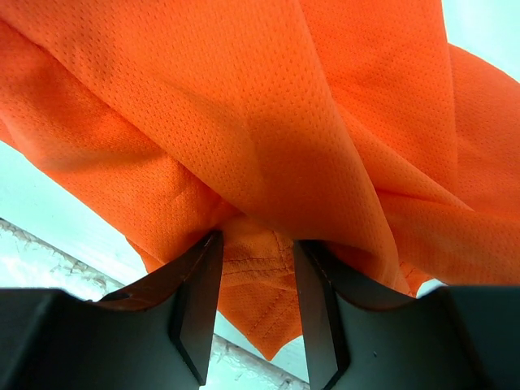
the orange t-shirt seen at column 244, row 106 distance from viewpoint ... 4.0 inches
